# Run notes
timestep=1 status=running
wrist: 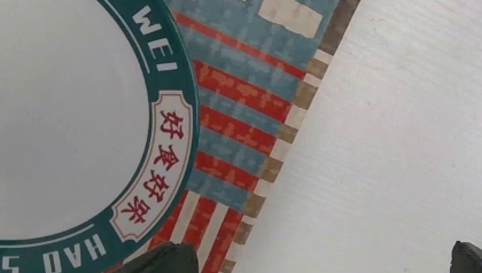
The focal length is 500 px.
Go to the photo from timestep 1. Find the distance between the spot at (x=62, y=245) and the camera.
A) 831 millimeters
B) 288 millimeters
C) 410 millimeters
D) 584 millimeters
B) 288 millimeters
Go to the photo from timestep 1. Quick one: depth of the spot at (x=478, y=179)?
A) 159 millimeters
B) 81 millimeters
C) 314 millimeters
C) 314 millimeters
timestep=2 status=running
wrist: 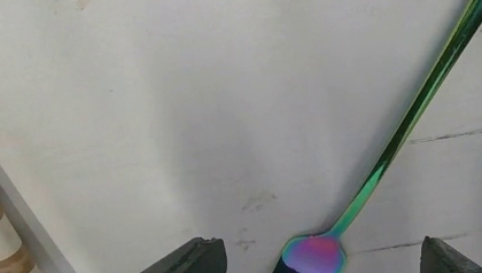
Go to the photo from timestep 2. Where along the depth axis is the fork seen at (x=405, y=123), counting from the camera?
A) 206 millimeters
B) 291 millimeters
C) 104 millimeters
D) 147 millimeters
D) 147 millimeters
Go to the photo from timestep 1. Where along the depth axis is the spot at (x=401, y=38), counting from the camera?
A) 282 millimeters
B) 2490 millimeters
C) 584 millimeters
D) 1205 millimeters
A) 282 millimeters
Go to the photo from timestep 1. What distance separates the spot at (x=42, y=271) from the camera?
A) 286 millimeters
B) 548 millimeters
A) 286 millimeters
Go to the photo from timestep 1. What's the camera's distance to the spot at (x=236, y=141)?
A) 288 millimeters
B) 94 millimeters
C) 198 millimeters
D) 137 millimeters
A) 288 millimeters
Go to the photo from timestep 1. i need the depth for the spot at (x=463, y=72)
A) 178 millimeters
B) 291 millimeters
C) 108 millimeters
B) 291 millimeters
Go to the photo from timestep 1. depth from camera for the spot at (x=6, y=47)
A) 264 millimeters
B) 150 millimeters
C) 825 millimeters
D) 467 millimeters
A) 264 millimeters
